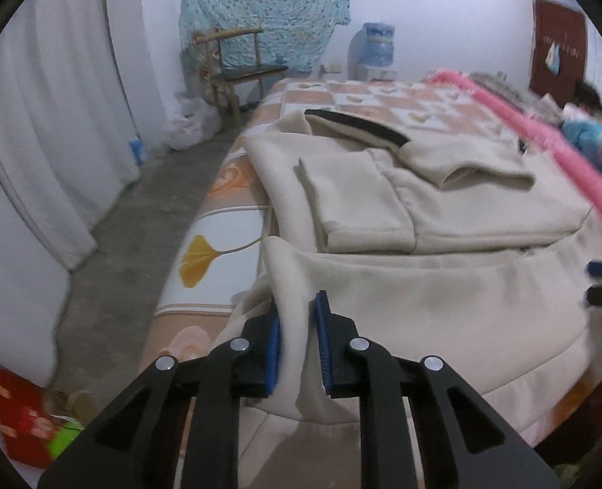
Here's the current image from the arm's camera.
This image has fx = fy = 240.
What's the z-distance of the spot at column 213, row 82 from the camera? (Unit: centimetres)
117.4
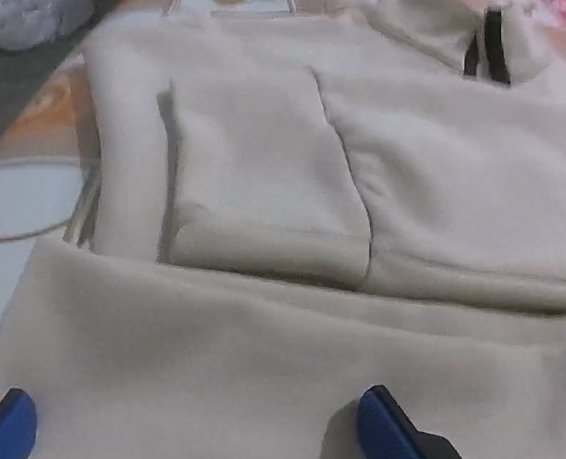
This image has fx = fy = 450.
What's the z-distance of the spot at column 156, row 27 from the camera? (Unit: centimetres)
23.3
